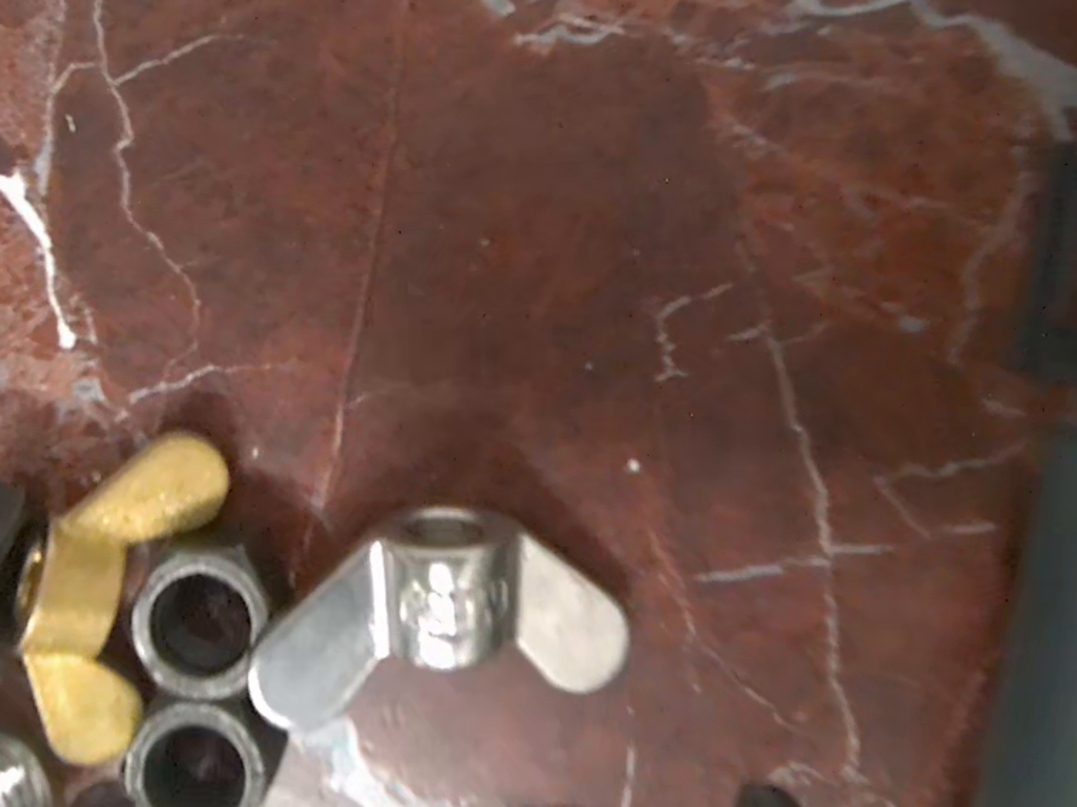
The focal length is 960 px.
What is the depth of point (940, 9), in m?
0.140
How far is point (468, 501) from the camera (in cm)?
14.6
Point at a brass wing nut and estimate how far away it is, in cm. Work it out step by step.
Location: (164, 494)
Edge pixels: (47, 739), (162, 436)
Apparent size = sqrt((162 - 47)**2 + (739 - 436)**2) = 324 px
Actual size ~ 4.5 cm
Depth = focal length * actual size / apparent size = 960 * 4.5 / 324 = 13.3 cm
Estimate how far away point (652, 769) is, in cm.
14.8
